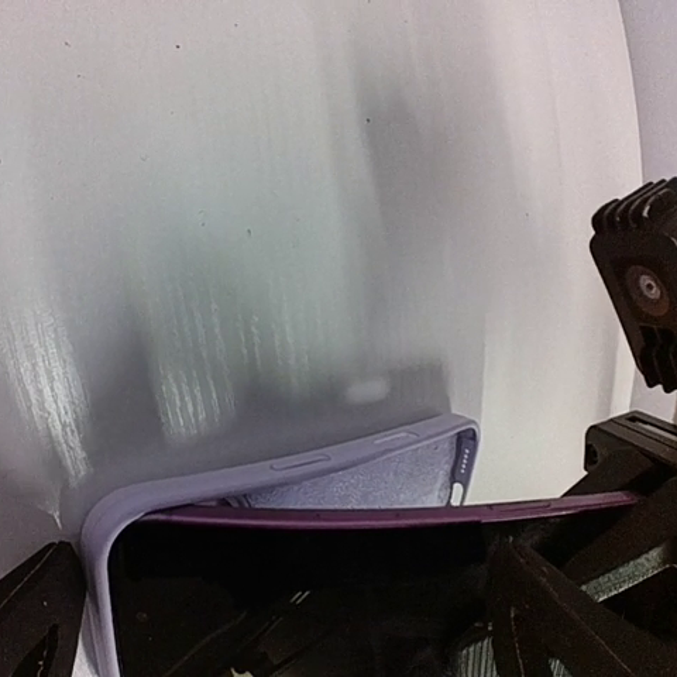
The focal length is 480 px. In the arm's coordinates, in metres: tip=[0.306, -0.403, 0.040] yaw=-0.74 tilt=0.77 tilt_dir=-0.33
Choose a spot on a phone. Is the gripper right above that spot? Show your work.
Phone: pixel (226, 591)
Where the gripper would land: (270, 571)
Gap right in the picture: about -0.008 m
Gap up in the picture: about -0.005 m
Picture right, in the arm's axes = (cos(yaw), sin(yaw)) = (cos(-0.74), sin(-0.74)) = (0.738, -0.674)
Picture up, in the arm's axes = (-sin(yaw), cos(yaw)) = (0.674, 0.738)
Move = gap right * picture right + gap up * picture up = -0.008 * (0.738, -0.674) + (-0.005) * (0.674, 0.738) = (-0.009, 0.002) m
Goal = tip + move = (0.306, -0.403) + (-0.009, 0.002) = (0.297, -0.401) m
Distance to move = sqrt((-0.009)^2 + 0.002^2) = 0.009 m
Lined up (within 0.02 m)? 0.009 < 0.02, so yes
